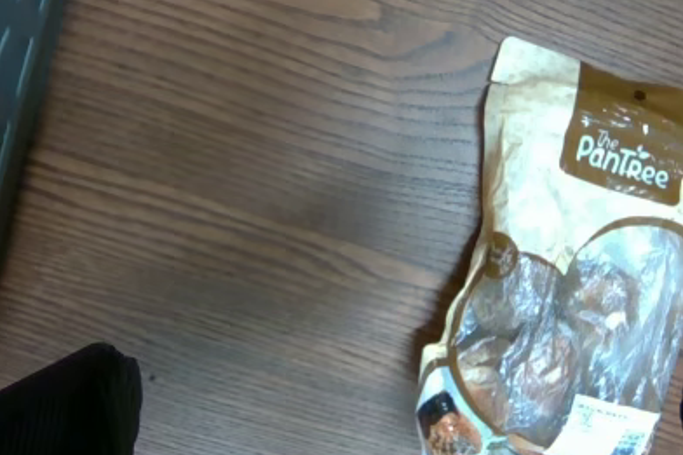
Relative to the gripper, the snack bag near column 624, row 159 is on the right.
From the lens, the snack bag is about 0.288 m away.
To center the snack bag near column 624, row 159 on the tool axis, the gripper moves 0.116 m right and 0.046 m down.
